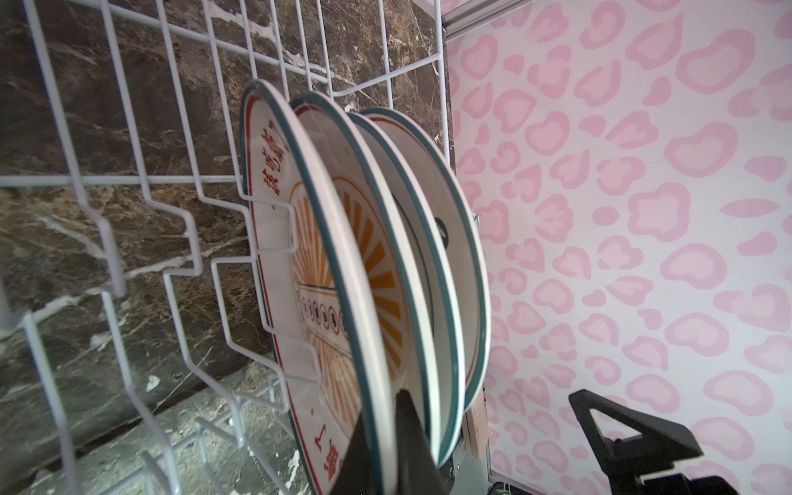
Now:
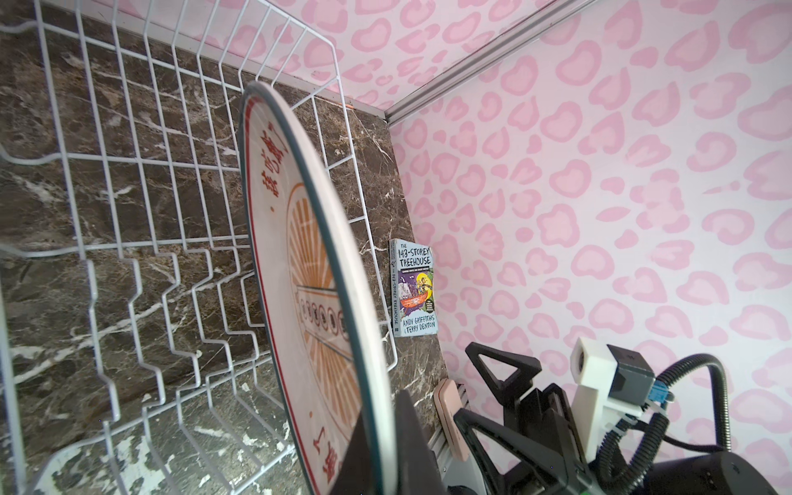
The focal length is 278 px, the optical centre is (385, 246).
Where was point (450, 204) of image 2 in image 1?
[509, 161]
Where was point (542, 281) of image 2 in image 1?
[614, 278]
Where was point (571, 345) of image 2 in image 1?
[630, 356]
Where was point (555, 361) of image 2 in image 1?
[604, 369]
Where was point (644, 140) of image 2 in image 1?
out of view
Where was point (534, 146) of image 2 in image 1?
[657, 94]
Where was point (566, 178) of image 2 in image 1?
[693, 148]
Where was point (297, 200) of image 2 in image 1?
moved
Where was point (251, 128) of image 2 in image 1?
moved
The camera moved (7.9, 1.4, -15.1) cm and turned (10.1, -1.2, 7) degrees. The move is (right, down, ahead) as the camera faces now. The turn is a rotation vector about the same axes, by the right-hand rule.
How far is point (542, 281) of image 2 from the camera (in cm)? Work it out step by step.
In image 1: (614, 278)
Lens distortion: small
Corrected for the turn = (614, 278) rotated by (-10.1, 1.2, -7) degrees = (636, 300)
Shift in x = 636 - 542 = 94 px
Pixels from centre = 636 - 385 = 251 px
Depth = (focal length * move right - pixels from centre * move ahead) / shift = (278 * 7.9 - 251 * (-15.1)) / 94 = (2196.2 - (-3790.1)) / 94 = 5986.3 / 94 = 63.7 cm
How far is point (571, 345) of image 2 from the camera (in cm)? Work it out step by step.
In image 1: (630, 356)
Lens distortion: small
Corrected for the turn = (630, 356) rotated by (-10.1, 1.2, -7) degrees = (678, 385)
Shift in x = 678 - 571 = 107 px
Pixels from centre = 678 - 385 = 293 px
Depth = (focal length * move right - pixels from centre * move ahead) / shift = (278 * 7.9 - 293 * (-15.1)) / 107 = (2196.2 - (-4424.3)) / 107 = 6620.5 / 107 = 61.9 cm
